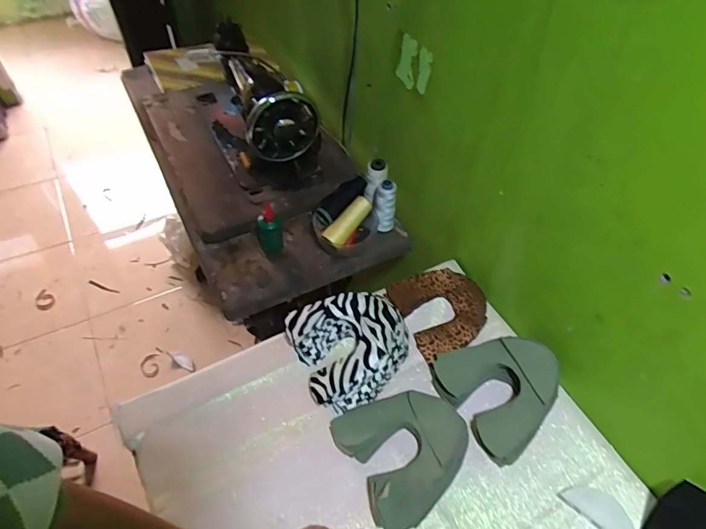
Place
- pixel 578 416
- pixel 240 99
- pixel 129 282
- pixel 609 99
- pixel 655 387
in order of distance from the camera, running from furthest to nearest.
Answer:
1. pixel 129 282
2. pixel 240 99
3. pixel 578 416
4. pixel 655 387
5. pixel 609 99

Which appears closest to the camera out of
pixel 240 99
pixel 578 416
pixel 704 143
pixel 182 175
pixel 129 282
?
pixel 704 143

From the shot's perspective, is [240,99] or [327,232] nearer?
[327,232]

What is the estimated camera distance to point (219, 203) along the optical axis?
0.915 m

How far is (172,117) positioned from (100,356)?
85.8 centimetres

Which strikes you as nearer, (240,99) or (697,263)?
(697,263)

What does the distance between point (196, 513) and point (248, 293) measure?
0.343m

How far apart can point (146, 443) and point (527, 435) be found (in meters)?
0.532

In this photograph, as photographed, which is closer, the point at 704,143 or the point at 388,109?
the point at 704,143

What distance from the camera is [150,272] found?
1.709 meters

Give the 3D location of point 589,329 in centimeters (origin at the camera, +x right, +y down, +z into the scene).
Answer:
(33.6, 9.2, 63.8)

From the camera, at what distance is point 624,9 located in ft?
1.429

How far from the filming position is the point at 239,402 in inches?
27.23

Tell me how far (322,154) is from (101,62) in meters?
1.920

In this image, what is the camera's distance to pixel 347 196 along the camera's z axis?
0.902m

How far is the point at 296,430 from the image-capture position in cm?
67.5

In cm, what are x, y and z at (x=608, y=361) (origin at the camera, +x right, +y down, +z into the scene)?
(35.8, 13.6, 62.6)

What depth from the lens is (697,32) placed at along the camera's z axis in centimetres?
38.7

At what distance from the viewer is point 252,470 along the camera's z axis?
2.091 feet

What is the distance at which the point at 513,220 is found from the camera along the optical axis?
701 mm

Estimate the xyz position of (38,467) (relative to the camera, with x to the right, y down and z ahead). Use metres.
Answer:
(-0.215, 0.139, 0.325)

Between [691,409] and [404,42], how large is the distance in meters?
0.674

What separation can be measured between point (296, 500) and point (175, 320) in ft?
3.746
